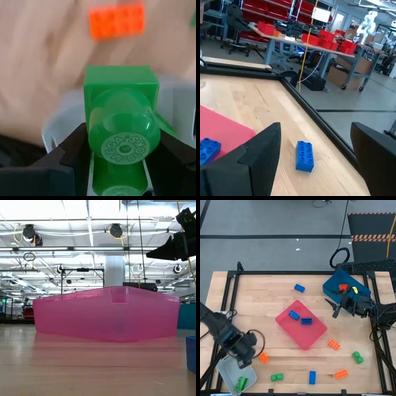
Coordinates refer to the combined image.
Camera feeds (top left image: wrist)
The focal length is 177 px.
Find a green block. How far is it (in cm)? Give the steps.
Pixel: (121, 122)
Edge pixels: (88, 131), (159, 129)
Size in the image = √((159 − 88)² + (131 − 129)²) = 71 px
Actual size ≈ 2.8 cm
Depth = focal length × actual size / size in the image = 177 × 2.8 / 71 = 7.0 cm
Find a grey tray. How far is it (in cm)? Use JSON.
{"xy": [185, 111], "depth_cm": 25.8}
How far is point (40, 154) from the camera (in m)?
0.269
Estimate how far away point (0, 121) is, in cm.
25.3
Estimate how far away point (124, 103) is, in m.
0.068
